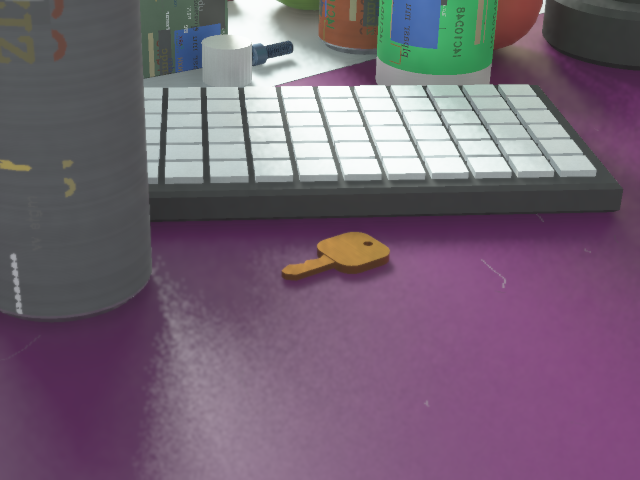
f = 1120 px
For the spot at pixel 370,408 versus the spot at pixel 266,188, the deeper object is the spot at pixel 266,188.
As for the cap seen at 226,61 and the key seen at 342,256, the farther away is the cap.
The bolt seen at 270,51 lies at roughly 65.3 cm from the camera.
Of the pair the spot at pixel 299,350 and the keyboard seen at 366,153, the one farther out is the keyboard seen at 366,153.
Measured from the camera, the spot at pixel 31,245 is 37.8 cm away.
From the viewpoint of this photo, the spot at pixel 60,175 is 36.8 cm away.
